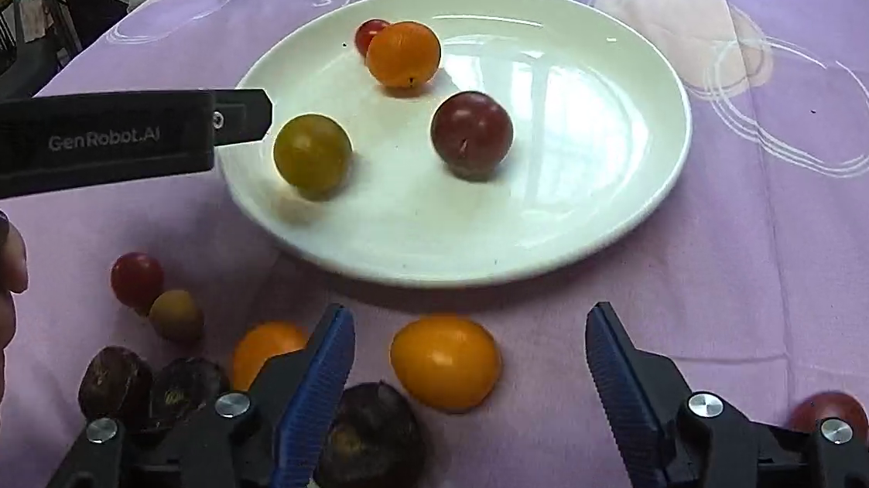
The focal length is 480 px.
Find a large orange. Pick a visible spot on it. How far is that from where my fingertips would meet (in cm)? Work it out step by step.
Where the fingertips would meet: at (475, 323), depth ~ 12.9 cm
Large orange: at (401, 56), depth ~ 26.7 cm
Forward = object depth - fingertip depth = 26.7 - 12.9 = 13.8 cm
Right of the fingertips ~ -4.1 cm
Down from the fingertips ~ -11.5 cm
Straight-line distance = sqrt(forward**2 + right**2 + down**2) = sqrt(13.8**2 + (-4.1)**2 + (-11.5)**2) = 18.4 cm
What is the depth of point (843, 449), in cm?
4.9
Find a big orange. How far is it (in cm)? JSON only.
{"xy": [268, 339], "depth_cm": 15.5}
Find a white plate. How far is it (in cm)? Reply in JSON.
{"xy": [595, 102], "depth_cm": 27.3}
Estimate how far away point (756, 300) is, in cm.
18.7
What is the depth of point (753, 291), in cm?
19.0
